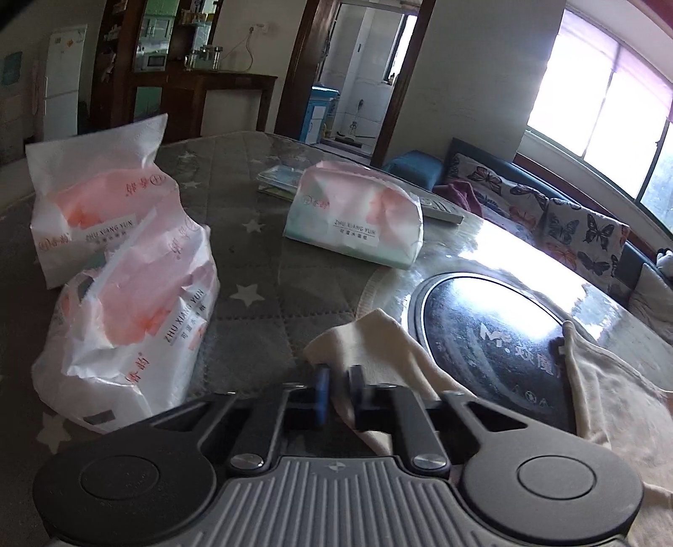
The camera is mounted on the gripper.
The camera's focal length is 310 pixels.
From the viewpoint of this photo, point [479, 387] is 8.1 in away.
Between point [281, 76] and point [438, 116], the distance is 45.6 in.
Of the two, point [281, 76] and point [300, 199], the farther is point [281, 76].
Point [99, 208] is at a depth of 6.5 in.
The depth of point [438, 116] is 64.4 in.
In the real scene, point [300, 199] and point [99, 208] are separated by 6.5 in, point to point.
